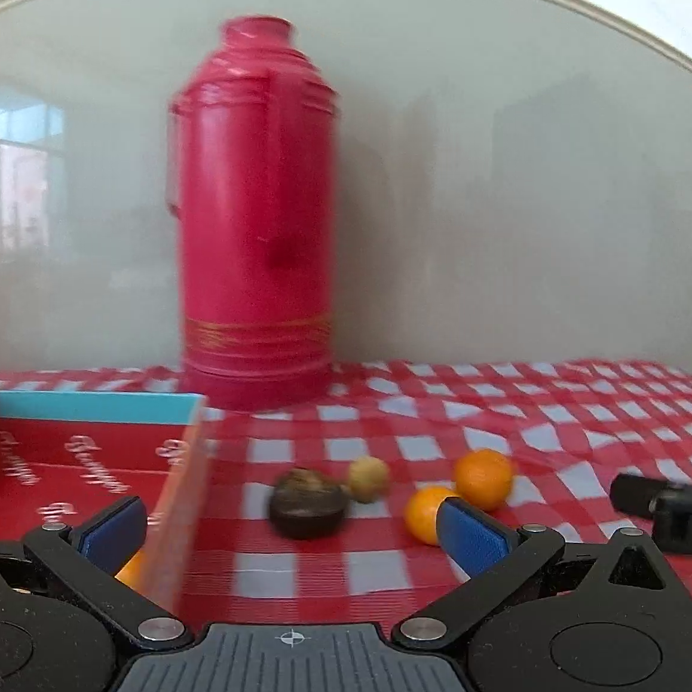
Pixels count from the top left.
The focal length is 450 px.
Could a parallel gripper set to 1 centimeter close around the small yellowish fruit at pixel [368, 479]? No.
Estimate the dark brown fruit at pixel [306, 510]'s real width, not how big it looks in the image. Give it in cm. About 4.3 centimeters across.
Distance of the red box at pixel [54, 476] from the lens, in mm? Depth: 274 millimeters.
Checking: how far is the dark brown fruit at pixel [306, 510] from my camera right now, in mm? The depth is 228 millimeters.
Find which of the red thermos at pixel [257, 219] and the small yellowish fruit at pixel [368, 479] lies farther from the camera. The red thermos lies farther out.
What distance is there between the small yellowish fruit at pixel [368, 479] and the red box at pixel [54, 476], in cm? About 21.0 centimeters, straight-line.
